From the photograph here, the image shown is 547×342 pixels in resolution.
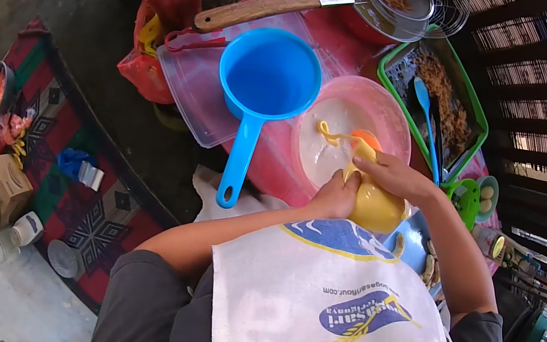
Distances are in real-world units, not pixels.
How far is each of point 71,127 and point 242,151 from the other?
1.19 m

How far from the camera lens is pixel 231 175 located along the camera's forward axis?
0.31 meters

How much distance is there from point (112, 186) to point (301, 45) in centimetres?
114.0

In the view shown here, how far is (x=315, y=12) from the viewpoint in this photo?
18.22 inches

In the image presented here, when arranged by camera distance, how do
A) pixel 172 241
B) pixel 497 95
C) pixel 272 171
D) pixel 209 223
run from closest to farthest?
pixel 172 241 → pixel 209 223 → pixel 272 171 → pixel 497 95

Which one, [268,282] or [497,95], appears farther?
[497,95]

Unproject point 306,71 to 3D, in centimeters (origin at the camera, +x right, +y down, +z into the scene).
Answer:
(5.0, -15.2, 36.8)

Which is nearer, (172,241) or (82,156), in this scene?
(172,241)

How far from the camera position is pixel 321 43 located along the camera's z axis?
47.4cm

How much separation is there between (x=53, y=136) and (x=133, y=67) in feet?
3.29

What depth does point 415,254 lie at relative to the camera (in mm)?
551

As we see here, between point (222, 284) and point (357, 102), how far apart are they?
16.89 inches

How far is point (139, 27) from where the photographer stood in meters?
0.44

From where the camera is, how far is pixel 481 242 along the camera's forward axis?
1.770 feet

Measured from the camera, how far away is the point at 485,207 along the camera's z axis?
1.883 feet

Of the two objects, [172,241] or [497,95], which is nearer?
[172,241]

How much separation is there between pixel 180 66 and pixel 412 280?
46.5 cm

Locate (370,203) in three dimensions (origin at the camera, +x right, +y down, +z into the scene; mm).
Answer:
(131, 43, 326)

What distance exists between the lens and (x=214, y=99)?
43.4cm

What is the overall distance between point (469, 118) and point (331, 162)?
469 millimetres

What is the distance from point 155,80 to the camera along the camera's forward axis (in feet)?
1.50

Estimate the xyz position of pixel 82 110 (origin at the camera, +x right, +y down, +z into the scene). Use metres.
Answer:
(-0.948, -0.311, 0.982)

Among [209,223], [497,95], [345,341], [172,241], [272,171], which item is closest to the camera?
[345,341]
